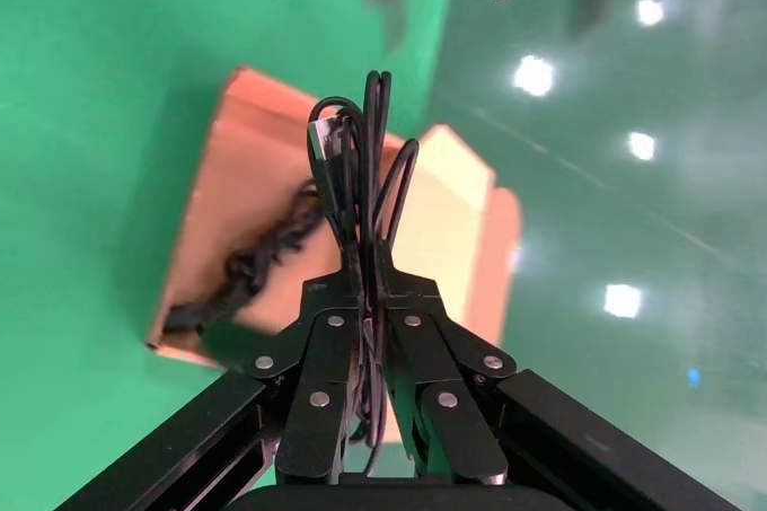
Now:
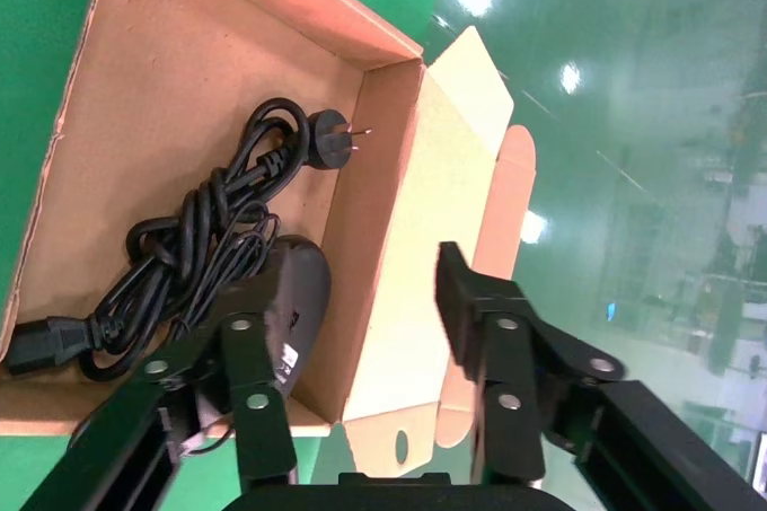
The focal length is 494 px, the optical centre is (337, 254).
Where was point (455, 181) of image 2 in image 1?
[445, 228]
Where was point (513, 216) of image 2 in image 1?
[501, 255]
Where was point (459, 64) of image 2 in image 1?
[439, 149]
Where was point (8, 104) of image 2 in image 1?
[168, 188]
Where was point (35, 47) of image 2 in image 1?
[182, 159]
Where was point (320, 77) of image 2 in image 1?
hidden
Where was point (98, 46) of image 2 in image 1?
[212, 156]
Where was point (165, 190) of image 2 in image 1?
[246, 233]
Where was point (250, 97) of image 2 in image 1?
[297, 178]
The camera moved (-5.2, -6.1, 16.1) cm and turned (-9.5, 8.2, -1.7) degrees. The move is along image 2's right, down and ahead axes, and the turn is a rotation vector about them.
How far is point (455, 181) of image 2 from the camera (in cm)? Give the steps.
In image 1: (445, 228)
Lens distortion: small
With the camera's turn undone = (445, 228) rotated by (9.5, -8.2, 1.7) degrees = (376, 148)
Parallax in x = 376 - 455 = -79 px
Pixels from centre = 376 - 337 = 39 px
Depth = (focal length * move right - pixels from centre * move ahead) / parallax = (494 * (-5.2) - 39 * 16.1) / (-79) = (-2568.8 - 627.9) / (-79) = -3196.7 / (-79) = 40.5 cm
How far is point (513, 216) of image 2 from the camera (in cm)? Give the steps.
In image 1: (501, 255)
Lens distortion: small
With the camera's turn undone = (501, 255) rotated by (9.5, -8.2, 1.7) degrees = (428, 177)
Parallax in x = 428 - 513 = -85 px
Pixels from centre = 428 - 337 = 91 px
Depth = (focal length * move right - pixels from centre * move ahead) / parallax = (494 * (-5.2) - 91 * 16.1) / (-85) = (-2568.8 - 1465.1) / (-85) = -4033.9 / (-85) = 47.5 cm
